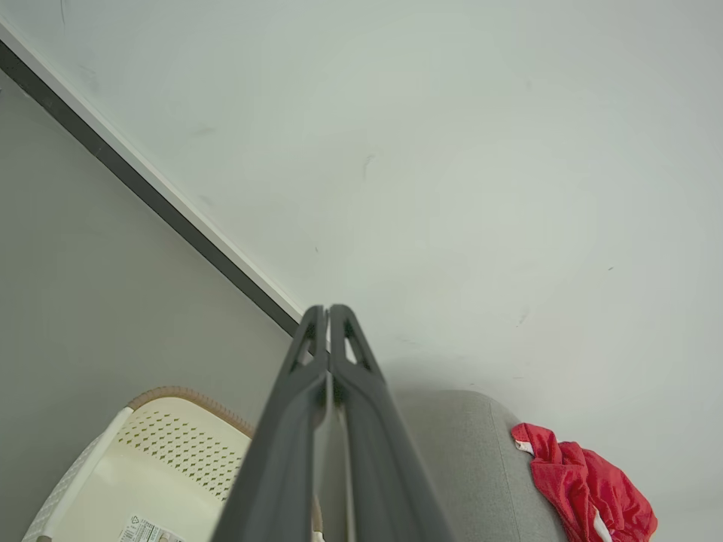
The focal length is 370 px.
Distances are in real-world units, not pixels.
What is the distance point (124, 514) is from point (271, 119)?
22.65 inches

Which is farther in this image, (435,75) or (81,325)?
(435,75)

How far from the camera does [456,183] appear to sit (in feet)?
2.002

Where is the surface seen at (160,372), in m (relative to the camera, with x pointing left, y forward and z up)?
(0.304, 0.518, -0.154)

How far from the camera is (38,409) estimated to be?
0.366 m

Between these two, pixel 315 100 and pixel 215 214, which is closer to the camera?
pixel 315 100

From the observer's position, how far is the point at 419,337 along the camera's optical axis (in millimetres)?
801

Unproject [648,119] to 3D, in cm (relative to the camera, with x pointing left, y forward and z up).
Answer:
(-39.5, 54.6, 21.0)

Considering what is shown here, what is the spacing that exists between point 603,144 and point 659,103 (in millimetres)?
78

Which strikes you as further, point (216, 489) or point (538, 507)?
point (538, 507)

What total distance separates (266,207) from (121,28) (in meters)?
0.336

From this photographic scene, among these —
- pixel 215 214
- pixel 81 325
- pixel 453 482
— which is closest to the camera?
pixel 81 325

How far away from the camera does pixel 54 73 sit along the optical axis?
1.729ft

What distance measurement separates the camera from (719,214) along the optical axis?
0.612m

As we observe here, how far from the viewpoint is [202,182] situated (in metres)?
0.629

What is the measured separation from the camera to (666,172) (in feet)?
1.916

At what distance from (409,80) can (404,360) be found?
0.564m

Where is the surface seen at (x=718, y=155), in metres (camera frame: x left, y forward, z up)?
(-0.510, 0.564, 0.165)

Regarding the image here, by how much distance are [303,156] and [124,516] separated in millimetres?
556

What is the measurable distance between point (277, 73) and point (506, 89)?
12.67 inches

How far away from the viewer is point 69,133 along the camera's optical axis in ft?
1.892

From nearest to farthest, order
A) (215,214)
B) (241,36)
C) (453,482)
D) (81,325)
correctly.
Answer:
1. (81,325)
2. (241,36)
3. (453,482)
4. (215,214)

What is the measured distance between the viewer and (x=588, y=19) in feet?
1.595
